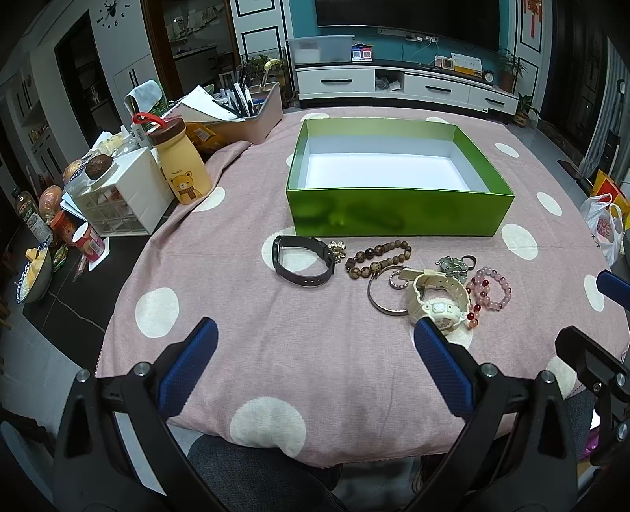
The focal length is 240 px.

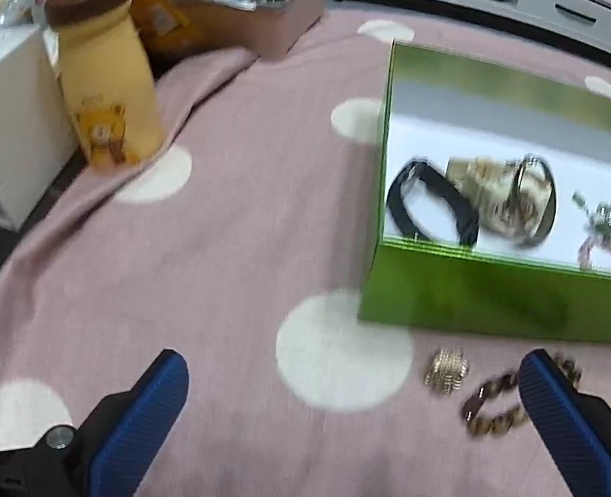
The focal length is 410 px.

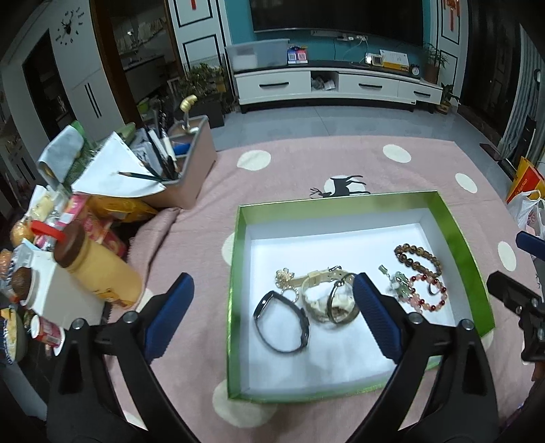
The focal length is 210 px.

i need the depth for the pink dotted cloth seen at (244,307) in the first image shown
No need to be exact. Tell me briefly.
24 centimeters or so.
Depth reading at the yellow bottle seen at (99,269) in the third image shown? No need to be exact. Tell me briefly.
19 centimeters, roughly.
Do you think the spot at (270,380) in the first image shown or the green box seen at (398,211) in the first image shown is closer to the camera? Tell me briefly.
That's the spot at (270,380) in the first image shown.
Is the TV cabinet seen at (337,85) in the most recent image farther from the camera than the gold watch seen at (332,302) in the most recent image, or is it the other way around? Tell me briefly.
Probably the TV cabinet.
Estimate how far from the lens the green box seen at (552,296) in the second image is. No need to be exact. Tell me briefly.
Somewhere near 17 centimeters.
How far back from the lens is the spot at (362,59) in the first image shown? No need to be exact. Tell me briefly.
143 centimeters or so.
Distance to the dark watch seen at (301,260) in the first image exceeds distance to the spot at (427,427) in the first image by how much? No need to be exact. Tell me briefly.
Something like 13 centimeters.
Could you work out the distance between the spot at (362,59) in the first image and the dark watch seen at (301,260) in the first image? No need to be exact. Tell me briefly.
~192 centimeters
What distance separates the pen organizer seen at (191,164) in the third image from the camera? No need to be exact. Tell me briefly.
That's 34 centimeters.
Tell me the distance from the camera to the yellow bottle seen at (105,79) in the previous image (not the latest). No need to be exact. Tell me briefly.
Maybe 23 centimeters.
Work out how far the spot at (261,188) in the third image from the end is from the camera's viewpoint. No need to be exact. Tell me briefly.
The depth is 37 centimeters.
